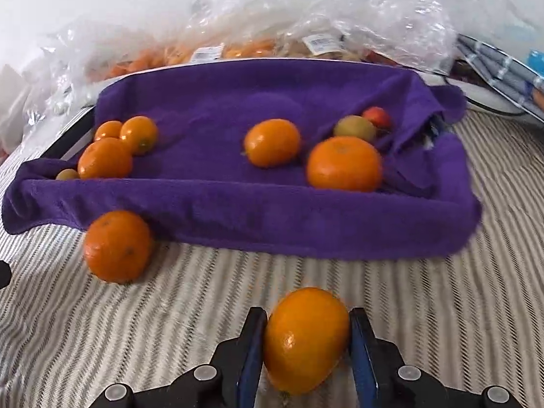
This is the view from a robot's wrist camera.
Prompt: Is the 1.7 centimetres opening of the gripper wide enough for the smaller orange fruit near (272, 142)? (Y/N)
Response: N

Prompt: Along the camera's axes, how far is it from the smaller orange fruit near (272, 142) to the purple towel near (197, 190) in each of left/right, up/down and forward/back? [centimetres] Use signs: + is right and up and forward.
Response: [-3.1, -3.7, -4.3]

